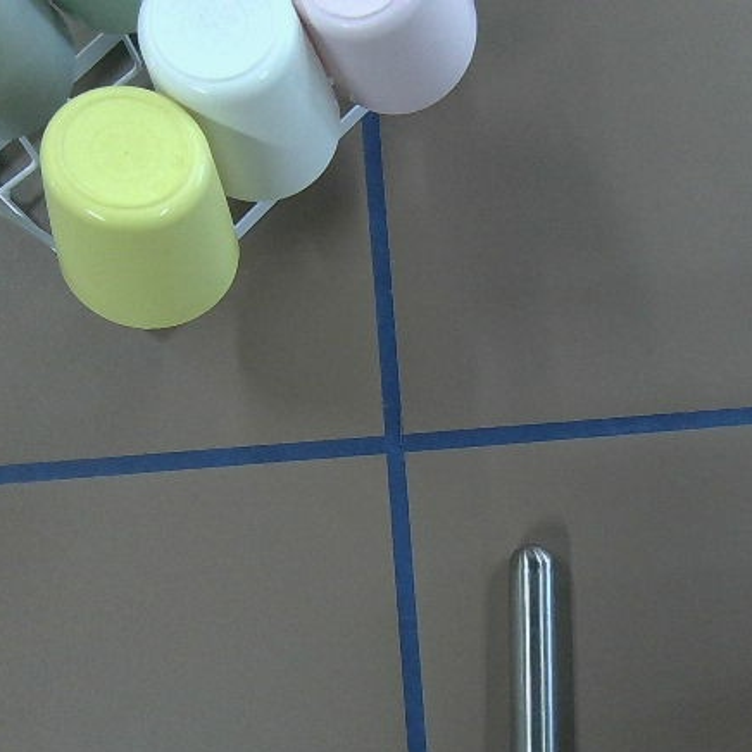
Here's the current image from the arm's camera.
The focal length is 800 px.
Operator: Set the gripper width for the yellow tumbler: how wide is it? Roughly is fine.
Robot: That'd be about 6 cm.
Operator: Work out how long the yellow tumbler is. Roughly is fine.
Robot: It's about 10 cm long.
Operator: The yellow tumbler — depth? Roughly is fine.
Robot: 28 cm from the camera.
